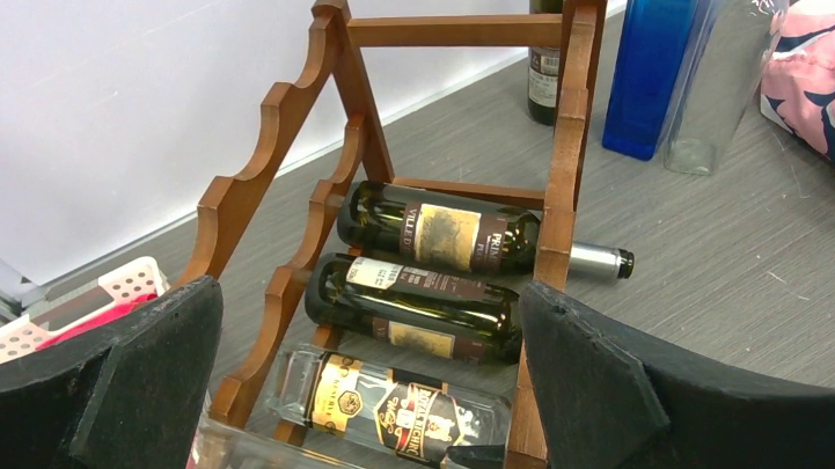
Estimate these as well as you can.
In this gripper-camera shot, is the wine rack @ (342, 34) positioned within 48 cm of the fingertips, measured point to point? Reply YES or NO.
YES
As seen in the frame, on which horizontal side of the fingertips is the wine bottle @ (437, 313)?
Right
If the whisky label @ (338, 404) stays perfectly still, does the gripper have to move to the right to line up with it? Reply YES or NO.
NO
